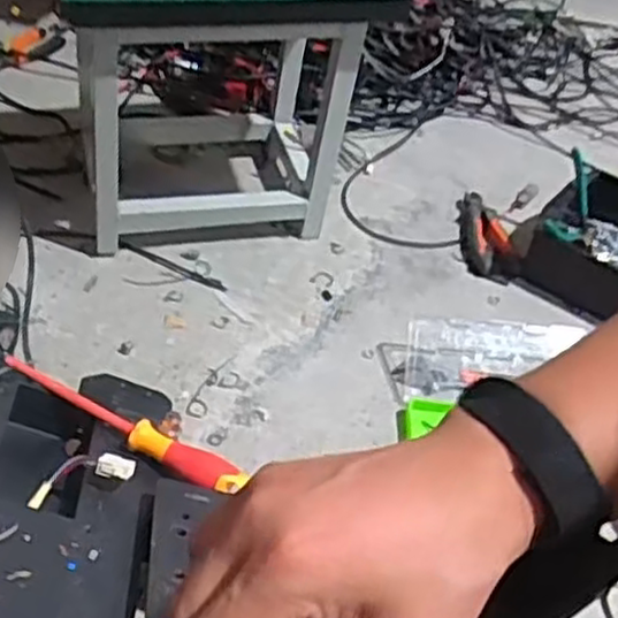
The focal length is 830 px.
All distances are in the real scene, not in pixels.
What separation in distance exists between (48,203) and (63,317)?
0.203 m

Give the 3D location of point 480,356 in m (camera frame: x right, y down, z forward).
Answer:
(0.182, 0.057, 0.932)

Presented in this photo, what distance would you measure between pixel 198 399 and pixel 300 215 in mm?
309

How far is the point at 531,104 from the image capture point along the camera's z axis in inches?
54.80

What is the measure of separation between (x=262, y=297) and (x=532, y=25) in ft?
2.531

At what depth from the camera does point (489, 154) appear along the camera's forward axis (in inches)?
50.55

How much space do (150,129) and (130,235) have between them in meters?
0.191

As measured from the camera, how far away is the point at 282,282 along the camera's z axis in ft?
3.323

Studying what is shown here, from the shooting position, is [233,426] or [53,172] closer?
[233,426]

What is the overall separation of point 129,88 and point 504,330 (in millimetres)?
677

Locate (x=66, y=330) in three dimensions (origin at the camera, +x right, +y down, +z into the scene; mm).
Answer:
(-272, 26, 909)

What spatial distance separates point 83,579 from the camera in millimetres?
533

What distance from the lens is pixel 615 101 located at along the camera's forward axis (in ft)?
4.741

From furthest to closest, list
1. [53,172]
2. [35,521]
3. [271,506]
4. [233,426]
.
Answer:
[53,172]
[233,426]
[35,521]
[271,506]

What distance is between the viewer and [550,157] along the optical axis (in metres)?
1.283

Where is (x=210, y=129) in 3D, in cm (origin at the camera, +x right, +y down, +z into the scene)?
(-13.7, -23.2, 115.7)

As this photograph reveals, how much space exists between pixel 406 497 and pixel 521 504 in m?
0.041

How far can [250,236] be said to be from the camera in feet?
3.472

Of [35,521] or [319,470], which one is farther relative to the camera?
[35,521]

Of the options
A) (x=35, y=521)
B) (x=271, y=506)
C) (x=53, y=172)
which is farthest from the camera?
(x=53, y=172)

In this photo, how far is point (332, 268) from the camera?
1049 millimetres

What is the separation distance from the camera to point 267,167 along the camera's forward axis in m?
1.180
